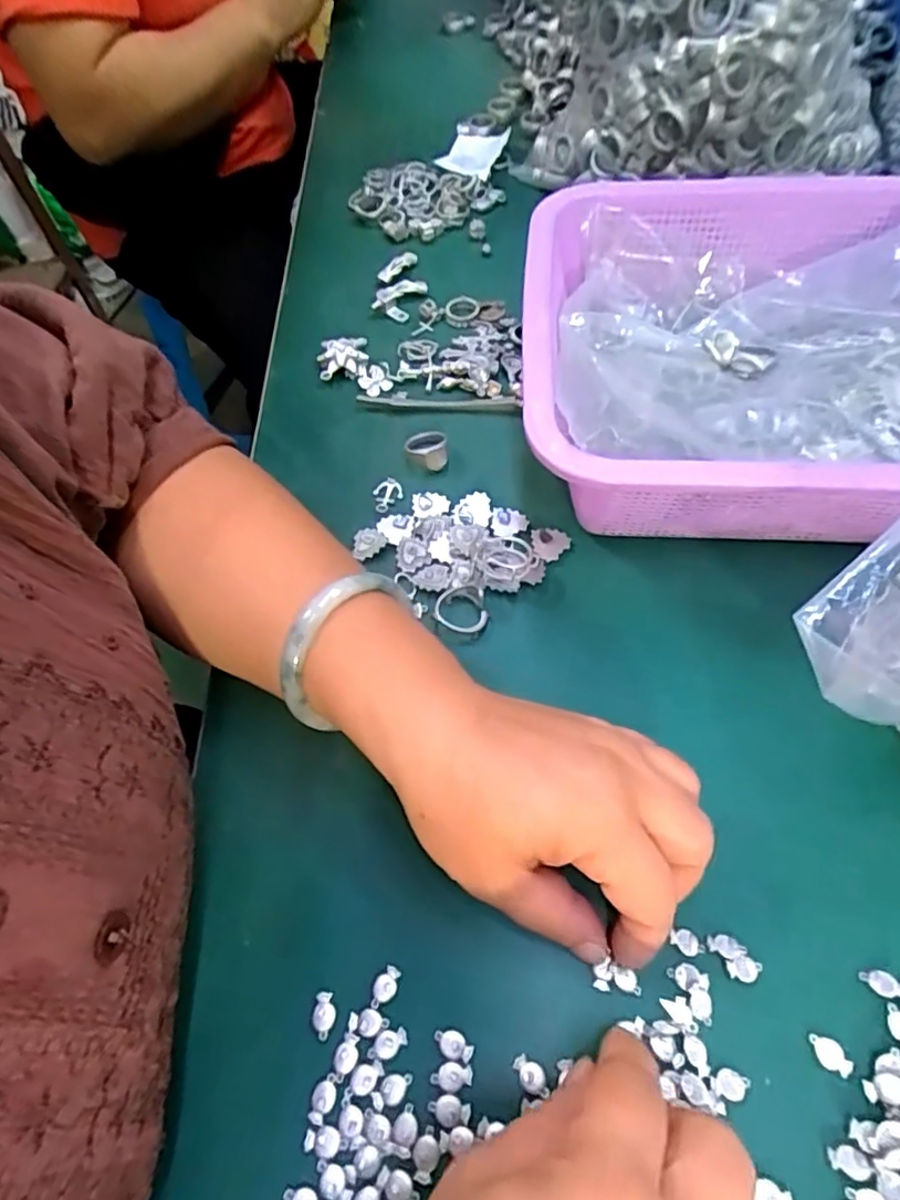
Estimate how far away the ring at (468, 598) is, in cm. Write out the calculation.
Endpoints: (432, 614), (489, 614)
Actual size ≈ 2.8 cm
Size in pixels = 489 - 432 = 57 px
Focal length ≈ 640 px
Depth = focal length * actual size / size in pixels = 640 * 2.8 / 57 = 31.4 cm
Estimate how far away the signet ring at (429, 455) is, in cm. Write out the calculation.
Endpoints: (404, 452), (448, 452)
Actual size ≈ 2.5 cm
Size in pixels = 448 - 404 = 44 px
Depth = focal length * actual size / size in pixels = 640 * 2.5 / 44 = 36.4 cm
